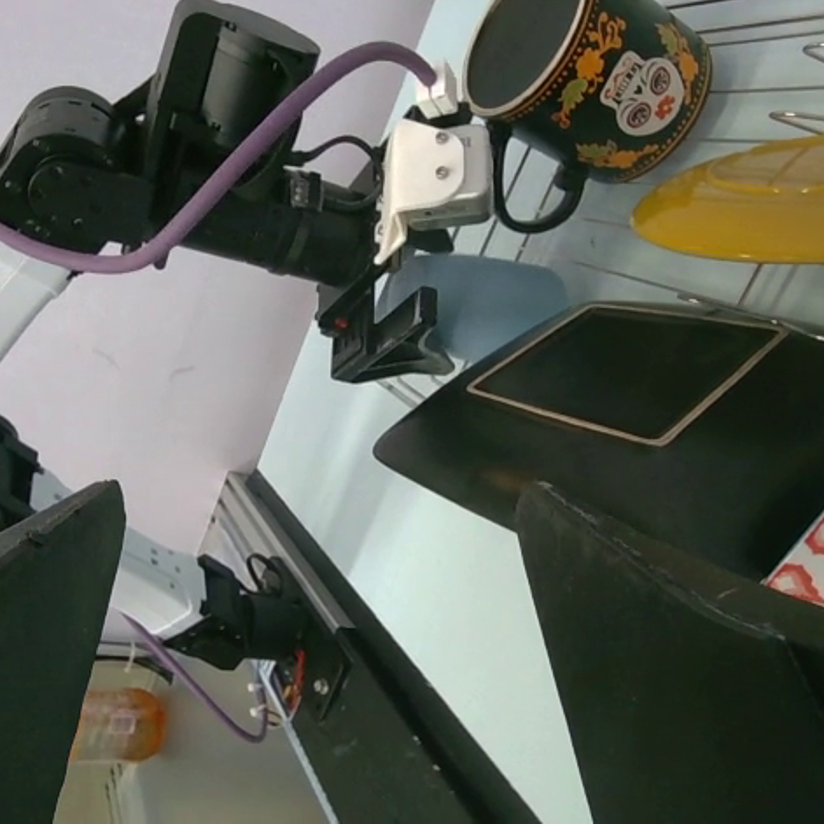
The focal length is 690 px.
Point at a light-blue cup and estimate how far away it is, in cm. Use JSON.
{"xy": [490, 298], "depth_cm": 43.0}
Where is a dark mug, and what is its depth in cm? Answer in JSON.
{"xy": [585, 70], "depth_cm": 37.9}
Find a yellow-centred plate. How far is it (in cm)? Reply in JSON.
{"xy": [795, 202], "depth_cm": 25.9}
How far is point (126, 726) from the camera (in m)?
0.925
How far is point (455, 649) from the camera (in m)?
0.522
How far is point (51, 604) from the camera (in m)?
0.110
